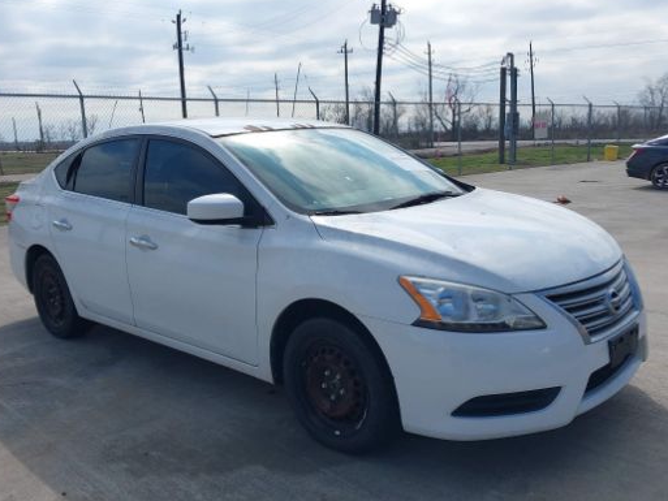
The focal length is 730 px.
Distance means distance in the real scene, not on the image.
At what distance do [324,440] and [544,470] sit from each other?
3.43 feet

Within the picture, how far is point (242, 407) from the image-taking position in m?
4.18

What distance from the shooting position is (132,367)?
4902mm

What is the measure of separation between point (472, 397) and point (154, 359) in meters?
2.70

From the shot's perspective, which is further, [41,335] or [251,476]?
[41,335]

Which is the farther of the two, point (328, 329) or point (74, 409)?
point (74, 409)

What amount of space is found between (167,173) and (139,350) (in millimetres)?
1478

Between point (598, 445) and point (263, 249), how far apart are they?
6.28 ft

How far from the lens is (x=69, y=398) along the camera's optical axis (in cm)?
439

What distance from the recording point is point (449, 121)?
112 ft

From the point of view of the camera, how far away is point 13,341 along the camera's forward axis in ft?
18.2

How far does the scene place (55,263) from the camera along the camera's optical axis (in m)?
5.37

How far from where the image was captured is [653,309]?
5.93 meters

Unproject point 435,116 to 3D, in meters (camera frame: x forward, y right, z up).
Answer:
(26.86, 3.71, 4.90)

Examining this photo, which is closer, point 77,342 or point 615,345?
point 615,345

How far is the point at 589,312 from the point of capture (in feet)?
10.8

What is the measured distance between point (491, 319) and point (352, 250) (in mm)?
723

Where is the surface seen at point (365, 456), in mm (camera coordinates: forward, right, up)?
(3481, 150, -992)

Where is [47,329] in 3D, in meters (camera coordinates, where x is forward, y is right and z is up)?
(5.70, -2.27, -0.63)

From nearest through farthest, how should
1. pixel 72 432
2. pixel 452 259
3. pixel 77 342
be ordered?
1. pixel 452 259
2. pixel 72 432
3. pixel 77 342

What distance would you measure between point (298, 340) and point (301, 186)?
89 cm

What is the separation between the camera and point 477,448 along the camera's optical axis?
3.59 m

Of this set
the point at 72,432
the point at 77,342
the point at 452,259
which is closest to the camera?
the point at 452,259
